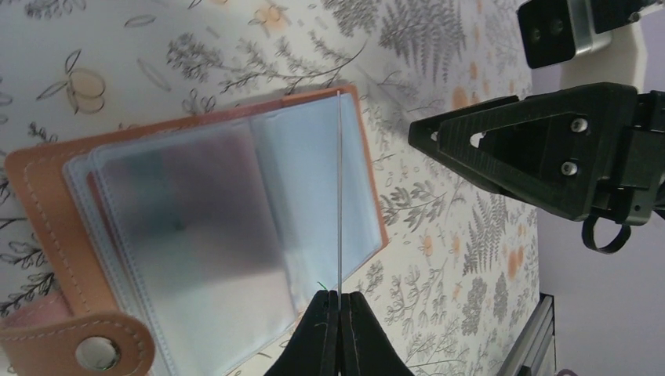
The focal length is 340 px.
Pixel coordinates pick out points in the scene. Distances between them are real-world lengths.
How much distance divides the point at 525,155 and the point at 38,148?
0.709 ft

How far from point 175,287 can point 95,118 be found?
2.52 inches

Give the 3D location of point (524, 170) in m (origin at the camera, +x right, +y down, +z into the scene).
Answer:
(0.108, -0.009, 0.192)

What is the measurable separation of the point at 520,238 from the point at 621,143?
35.7 centimetres

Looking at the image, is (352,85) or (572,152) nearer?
(572,152)

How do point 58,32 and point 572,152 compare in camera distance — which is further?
point 572,152

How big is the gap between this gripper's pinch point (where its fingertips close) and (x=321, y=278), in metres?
0.083

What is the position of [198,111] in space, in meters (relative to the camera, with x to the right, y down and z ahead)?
(-0.054, -0.030, 0.135)

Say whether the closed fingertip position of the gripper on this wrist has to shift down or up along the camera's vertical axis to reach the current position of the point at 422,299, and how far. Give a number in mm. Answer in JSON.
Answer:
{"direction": "down", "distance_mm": 55}

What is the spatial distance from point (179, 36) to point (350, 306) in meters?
0.117

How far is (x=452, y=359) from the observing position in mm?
314

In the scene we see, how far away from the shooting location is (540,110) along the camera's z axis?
16.7cm

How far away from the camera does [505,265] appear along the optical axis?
0.432 metres

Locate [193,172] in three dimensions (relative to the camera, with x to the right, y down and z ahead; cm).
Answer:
(-5.3, -0.5, 12.7)

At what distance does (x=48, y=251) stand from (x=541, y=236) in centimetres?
72.2

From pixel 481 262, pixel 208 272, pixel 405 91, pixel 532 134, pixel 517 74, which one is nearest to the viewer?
pixel 208 272

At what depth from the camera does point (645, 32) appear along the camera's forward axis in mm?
494

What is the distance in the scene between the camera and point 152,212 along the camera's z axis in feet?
0.386

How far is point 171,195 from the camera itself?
0.400ft

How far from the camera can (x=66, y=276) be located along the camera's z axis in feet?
0.336

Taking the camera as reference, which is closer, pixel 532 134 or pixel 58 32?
pixel 58 32

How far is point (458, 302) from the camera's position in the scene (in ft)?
1.056

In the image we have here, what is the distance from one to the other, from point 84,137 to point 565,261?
0.733 meters

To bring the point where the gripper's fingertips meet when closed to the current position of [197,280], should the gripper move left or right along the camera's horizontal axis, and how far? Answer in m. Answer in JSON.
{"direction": "left", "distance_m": 0.054}

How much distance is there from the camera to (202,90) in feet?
0.446

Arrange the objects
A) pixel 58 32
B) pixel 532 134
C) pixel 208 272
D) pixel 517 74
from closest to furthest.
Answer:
1. pixel 58 32
2. pixel 208 272
3. pixel 532 134
4. pixel 517 74

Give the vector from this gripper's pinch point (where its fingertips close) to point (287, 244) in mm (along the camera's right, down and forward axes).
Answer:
(-24, -7, 65)
